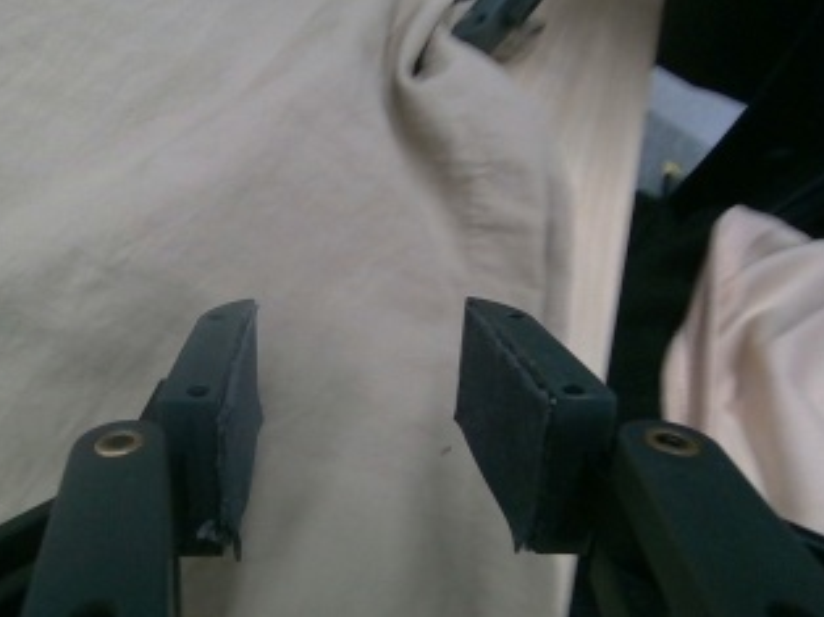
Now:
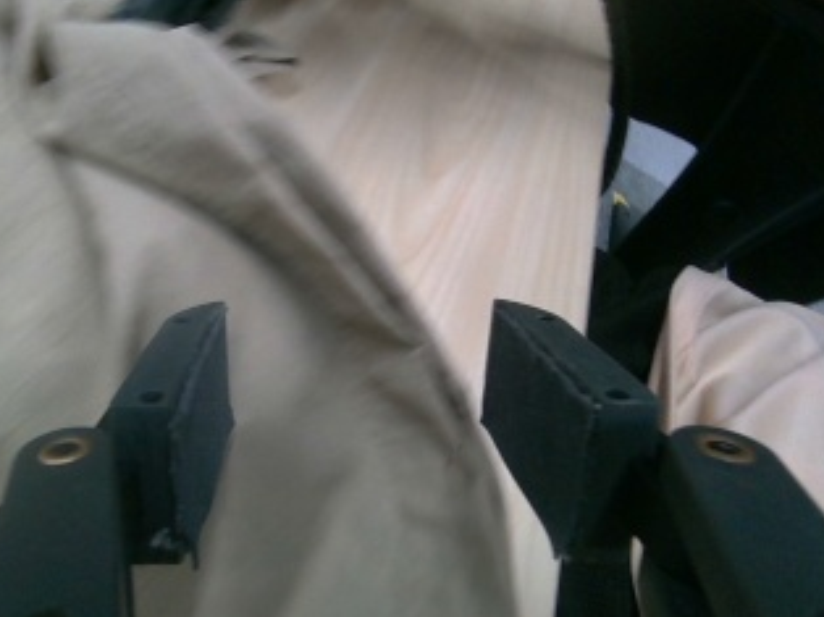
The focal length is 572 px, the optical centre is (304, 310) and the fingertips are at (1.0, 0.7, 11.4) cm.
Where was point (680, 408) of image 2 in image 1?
[724, 337]
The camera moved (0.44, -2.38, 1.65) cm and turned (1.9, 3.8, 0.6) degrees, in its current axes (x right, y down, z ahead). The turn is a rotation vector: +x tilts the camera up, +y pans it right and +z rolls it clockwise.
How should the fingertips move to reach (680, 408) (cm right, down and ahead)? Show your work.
Same point in image 1: (724, 337)
Lens distortion: small
Corrected for the turn = (724, 337) rotated by (-1.9, -3.8, -0.6) degrees = (669, 350)
Disparity in y = 350 − 408 = -58 px
Pixels from centre = 350 − 310 = 40 px
Depth = (focal length × move down − pixels from centre × move ahead) ÷ disparity = (572 × (-2.38) − 40 × 1.65) ÷ (-58) = (-1361.36 − 66) ÷ (-58) = -1427.36 ÷ (-58) = 24.6 cm
Right of the camera ≈ 16.3 cm
Down from the camera ≈ 4.3 cm
Offset = (right, down, depth) − fingertips = (16.3, 4.3, 24.6) − (1.0, 0.7, 11.4) = (15.3, 3.6, 13.2) cm
Between the fingers? no
